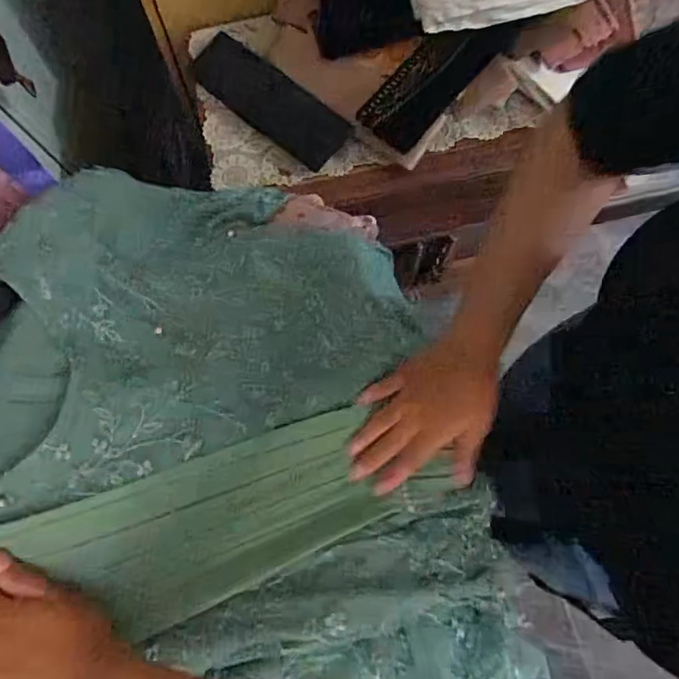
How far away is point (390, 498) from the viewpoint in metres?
0.48

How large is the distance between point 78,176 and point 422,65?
479 millimetres

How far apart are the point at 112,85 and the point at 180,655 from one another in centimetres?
108.4

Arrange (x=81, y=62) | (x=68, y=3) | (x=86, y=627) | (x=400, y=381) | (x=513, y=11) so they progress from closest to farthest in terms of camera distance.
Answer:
(x=86, y=627) < (x=400, y=381) < (x=513, y=11) < (x=68, y=3) < (x=81, y=62)

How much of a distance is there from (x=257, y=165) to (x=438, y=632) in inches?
23.82

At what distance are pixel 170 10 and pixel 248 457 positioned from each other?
94.1 centimetres

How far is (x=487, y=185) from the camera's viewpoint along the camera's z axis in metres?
0.80

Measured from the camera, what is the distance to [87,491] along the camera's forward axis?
37.8 centimetres

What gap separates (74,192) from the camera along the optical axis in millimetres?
458

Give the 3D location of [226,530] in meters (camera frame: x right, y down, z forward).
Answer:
(-0.089, 0.148, 0.431)

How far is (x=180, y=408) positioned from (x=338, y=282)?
203 millimetres

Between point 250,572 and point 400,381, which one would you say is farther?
point 400,381

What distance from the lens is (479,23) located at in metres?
0.70

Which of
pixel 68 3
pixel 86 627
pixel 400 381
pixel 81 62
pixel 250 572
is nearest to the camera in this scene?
pixel 86 627

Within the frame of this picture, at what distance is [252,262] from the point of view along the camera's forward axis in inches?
20.61

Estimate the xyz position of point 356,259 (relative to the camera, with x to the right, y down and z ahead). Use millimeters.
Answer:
(17, -85, 565)

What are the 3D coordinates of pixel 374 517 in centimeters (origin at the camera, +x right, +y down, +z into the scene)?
(2.8, 14.9, 47.1)

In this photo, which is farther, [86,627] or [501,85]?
[501,85]

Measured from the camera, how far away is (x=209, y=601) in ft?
1.34

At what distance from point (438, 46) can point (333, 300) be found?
0.43m

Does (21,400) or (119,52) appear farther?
(119,52)

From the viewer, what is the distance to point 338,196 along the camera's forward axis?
0.78 meters

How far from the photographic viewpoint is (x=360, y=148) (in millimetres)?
756
